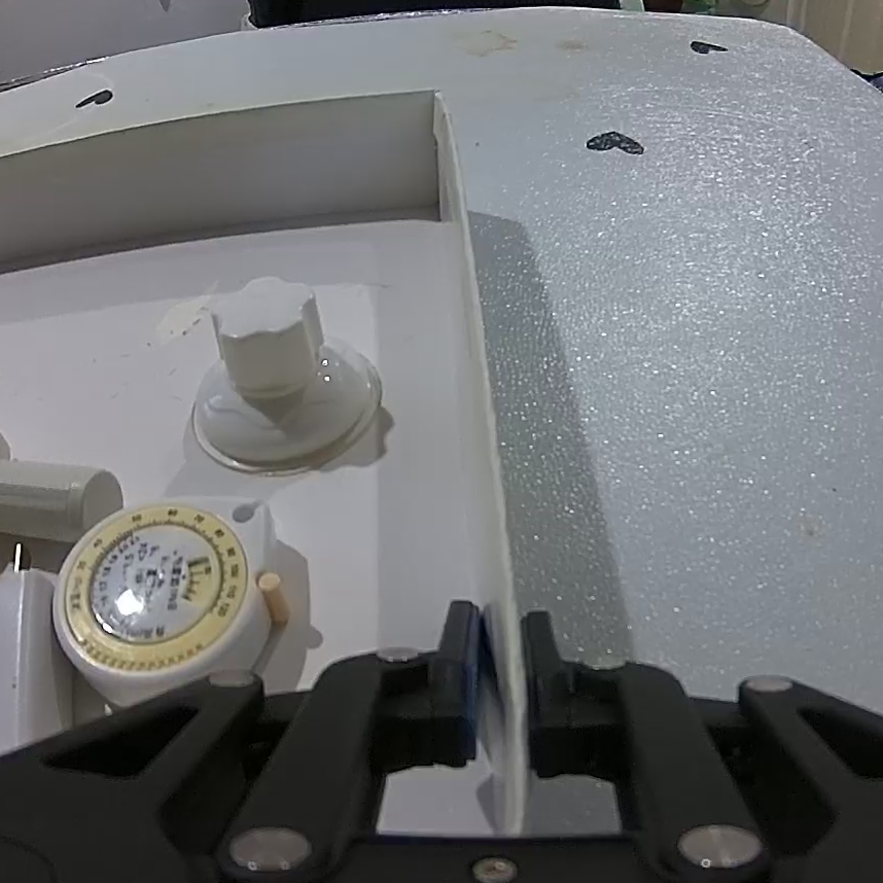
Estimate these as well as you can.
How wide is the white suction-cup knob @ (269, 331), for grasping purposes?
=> Around 2.7 cm
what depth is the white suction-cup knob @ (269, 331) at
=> Around 18.5 cm
